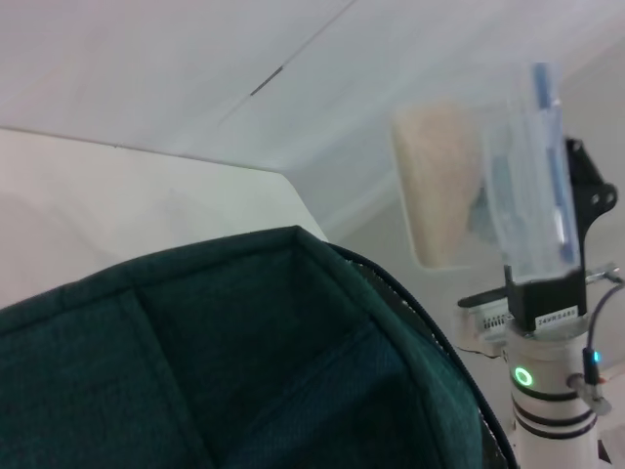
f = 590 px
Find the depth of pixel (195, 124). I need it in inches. 23.1
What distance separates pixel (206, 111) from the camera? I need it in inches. 22.7
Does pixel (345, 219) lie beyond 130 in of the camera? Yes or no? No.
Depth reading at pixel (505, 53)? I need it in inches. 38.4
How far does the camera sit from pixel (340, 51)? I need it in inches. 24.6
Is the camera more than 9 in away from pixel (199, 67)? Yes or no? Yes.
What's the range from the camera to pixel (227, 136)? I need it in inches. 25.7
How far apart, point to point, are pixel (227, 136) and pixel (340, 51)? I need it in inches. 5.9
